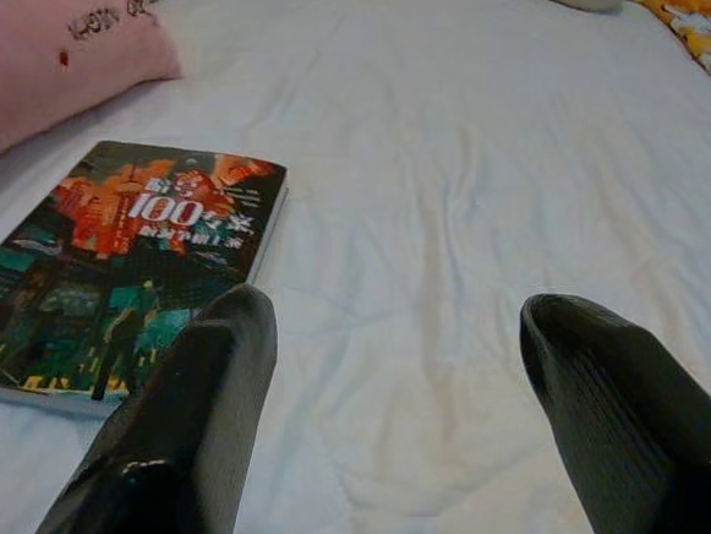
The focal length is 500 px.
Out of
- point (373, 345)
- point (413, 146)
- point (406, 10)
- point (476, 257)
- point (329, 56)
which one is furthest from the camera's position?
point (406, 10)

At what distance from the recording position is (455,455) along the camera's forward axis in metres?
0.241

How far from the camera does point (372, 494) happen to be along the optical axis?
0.223 metres

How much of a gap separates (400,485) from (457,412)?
5.1cm

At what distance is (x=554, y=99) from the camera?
1.965 ft

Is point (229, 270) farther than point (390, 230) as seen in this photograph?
No

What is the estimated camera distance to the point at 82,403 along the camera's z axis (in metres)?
0.225

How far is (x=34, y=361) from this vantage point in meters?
0.234

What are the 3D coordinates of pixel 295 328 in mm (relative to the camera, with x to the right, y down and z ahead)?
(-34, 35, 280)

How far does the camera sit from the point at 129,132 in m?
0.401

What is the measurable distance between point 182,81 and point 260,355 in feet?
1.518

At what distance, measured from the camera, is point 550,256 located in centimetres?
36.6

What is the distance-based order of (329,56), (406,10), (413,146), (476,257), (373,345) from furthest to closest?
(406,10) → (329,56) → (413,146) → (476,257) → (373,345)

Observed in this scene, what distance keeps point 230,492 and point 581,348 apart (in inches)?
2.23

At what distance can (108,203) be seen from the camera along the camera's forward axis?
1.038 ft

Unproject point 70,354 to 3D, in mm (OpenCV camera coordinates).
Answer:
(-136, 42, 239)

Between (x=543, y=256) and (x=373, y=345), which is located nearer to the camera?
(x=373, y=345)

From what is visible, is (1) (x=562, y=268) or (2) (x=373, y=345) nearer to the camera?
(2) (x=373, y=345)

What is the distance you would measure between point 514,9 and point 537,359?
3.055ft

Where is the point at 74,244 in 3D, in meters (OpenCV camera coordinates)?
(-0.163, -0.013, 0.289)

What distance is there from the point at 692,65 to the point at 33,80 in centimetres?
90.7

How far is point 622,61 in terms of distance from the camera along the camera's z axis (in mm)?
765

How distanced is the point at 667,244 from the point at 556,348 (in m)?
0.389
